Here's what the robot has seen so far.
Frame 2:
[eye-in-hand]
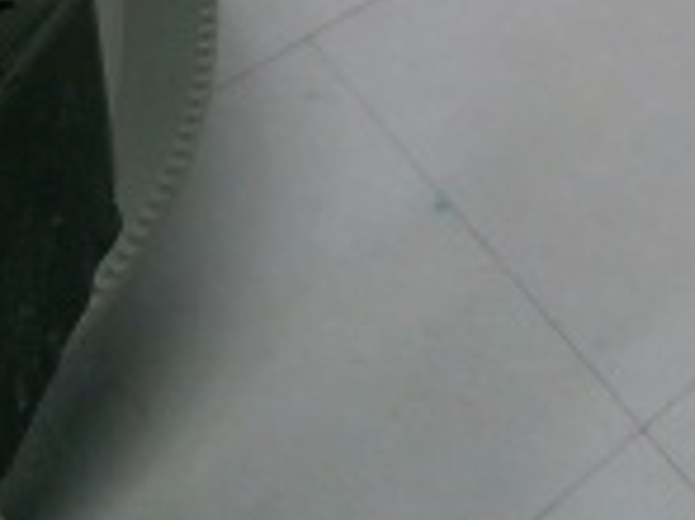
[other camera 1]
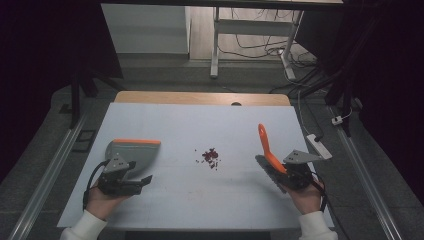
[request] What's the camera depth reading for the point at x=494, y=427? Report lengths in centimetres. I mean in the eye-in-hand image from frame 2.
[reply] Approximately 16.5 cm
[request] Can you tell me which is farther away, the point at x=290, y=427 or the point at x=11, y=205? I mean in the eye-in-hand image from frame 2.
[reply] The point at x=290, y=427
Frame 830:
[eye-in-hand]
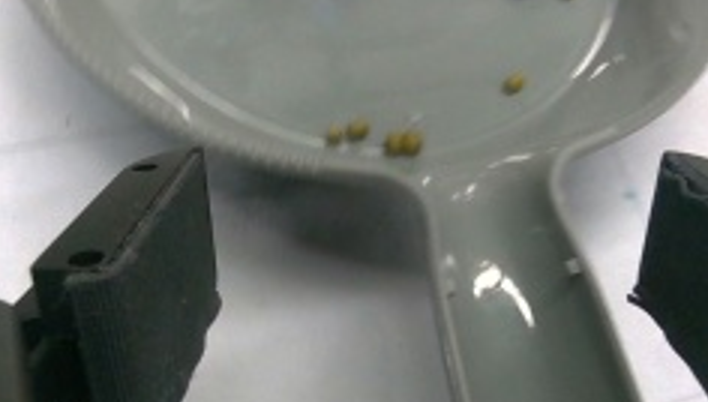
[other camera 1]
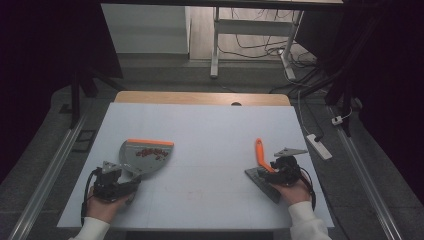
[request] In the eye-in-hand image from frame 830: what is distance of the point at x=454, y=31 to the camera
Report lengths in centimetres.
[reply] Approximately 18.2 cm
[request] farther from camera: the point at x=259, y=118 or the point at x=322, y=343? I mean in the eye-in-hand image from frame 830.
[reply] The point at x=259, y=118
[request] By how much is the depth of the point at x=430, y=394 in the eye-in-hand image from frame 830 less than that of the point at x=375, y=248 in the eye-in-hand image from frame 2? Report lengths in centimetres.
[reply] 4.1 cm
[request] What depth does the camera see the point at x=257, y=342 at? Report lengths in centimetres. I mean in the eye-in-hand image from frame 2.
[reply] Approximately 17.0 cm
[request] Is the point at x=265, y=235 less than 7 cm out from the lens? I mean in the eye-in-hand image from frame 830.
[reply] No
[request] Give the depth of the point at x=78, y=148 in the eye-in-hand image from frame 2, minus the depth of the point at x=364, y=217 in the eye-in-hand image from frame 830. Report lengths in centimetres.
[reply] -5.7 cm
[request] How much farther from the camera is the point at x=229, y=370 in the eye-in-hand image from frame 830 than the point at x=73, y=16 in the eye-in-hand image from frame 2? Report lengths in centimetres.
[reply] 3.9 cm
